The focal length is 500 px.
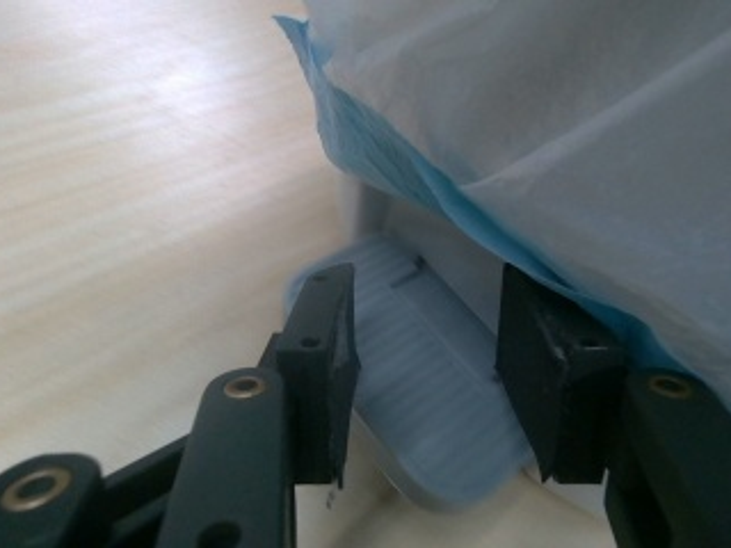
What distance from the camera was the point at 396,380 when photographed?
111mm

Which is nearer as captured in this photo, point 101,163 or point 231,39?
point 101,163

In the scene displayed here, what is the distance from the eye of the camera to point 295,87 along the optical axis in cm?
22.7

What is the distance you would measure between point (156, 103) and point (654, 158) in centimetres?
19.6

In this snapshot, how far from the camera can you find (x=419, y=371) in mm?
113

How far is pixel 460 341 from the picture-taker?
122mm

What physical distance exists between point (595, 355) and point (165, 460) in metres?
0.061

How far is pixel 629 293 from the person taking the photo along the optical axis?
7.0cm

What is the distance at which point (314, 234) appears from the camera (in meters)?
0.178

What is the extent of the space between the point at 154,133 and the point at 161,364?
10.0 cm

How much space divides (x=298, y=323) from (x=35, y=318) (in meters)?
0.103

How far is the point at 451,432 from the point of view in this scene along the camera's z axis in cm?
9.8

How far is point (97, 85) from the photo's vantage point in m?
0.206

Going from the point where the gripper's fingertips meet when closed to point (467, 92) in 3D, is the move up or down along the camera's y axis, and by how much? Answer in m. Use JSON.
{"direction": "up", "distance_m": 0.037}

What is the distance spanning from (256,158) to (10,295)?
0.094m

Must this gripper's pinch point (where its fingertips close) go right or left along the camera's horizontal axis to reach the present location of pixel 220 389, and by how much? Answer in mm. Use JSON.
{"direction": "left", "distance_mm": 34}

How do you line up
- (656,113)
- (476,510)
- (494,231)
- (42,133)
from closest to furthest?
(656,113) < (494,231) < (476,510) < (42,133)

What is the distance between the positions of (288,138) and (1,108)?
4.22 inches

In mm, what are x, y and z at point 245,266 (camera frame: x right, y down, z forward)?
(-39, -3, 165)

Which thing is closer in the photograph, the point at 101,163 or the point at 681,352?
the point at 681,352

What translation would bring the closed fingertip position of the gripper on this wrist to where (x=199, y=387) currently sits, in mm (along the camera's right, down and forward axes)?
(-59, 24, 26)

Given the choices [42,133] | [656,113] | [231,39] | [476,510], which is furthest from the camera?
[231,39]

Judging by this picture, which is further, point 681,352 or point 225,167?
point 225,167

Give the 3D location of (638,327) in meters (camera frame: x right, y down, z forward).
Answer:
(0.042, 0.008, 0.074)

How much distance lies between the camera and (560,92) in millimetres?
70

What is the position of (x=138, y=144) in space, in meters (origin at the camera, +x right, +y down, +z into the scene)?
(-0.086, -0.049, 0.190)

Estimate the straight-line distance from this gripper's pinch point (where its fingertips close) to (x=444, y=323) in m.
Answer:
0.017
